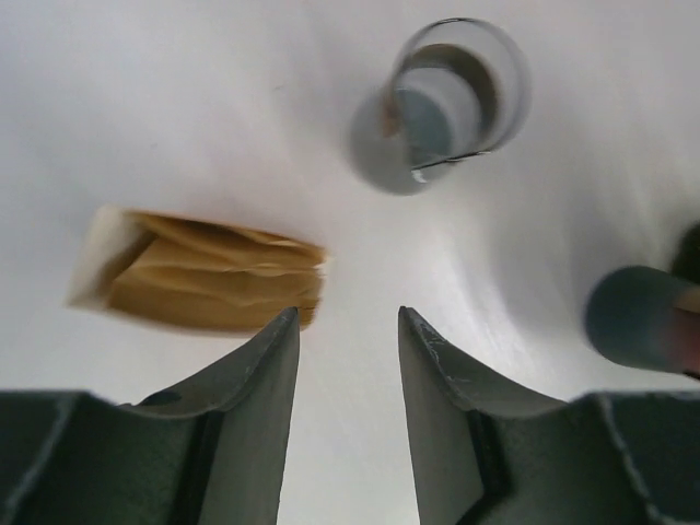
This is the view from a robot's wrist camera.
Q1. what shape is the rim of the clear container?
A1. round

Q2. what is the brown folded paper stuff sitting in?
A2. It's in an open white box or sleeve lying on the table.

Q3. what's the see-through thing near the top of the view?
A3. It looks like a clear, empty glass or cup.

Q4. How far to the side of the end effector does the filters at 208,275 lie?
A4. 3.1 inches left

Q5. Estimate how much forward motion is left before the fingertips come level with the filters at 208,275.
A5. 2.6 inches

